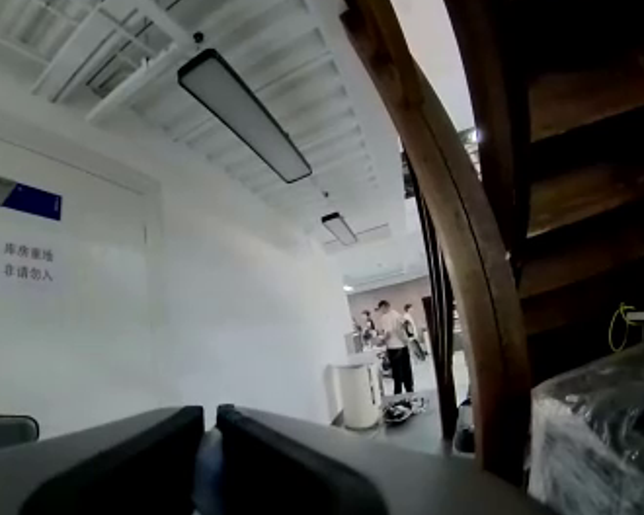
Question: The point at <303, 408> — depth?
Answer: 259.4 cm

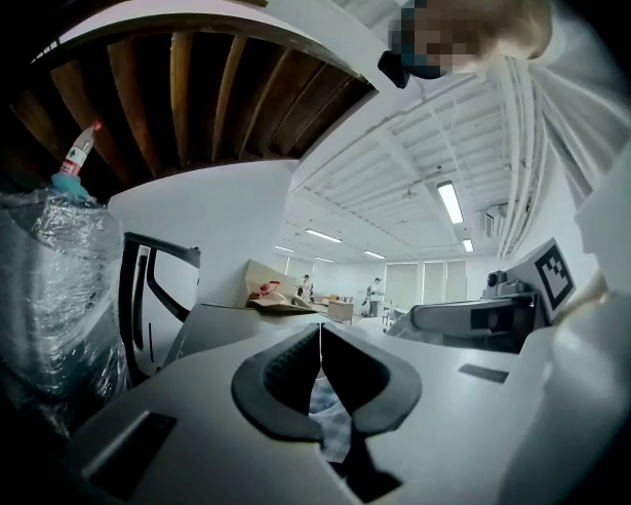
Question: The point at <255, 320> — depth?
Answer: 50.6 cm

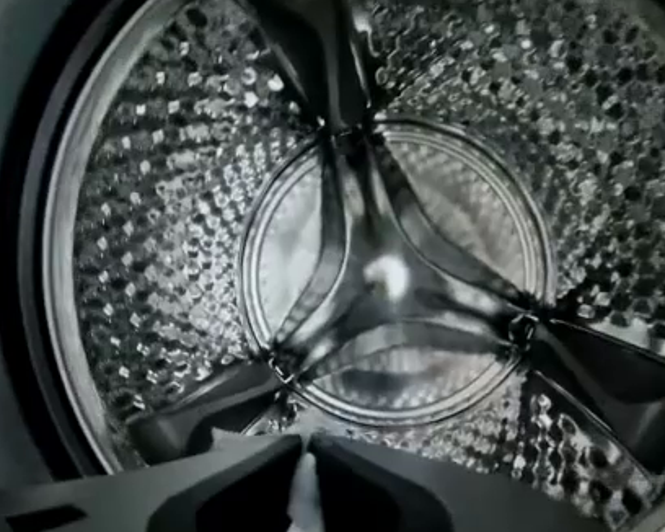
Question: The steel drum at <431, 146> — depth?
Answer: 39.5 cm

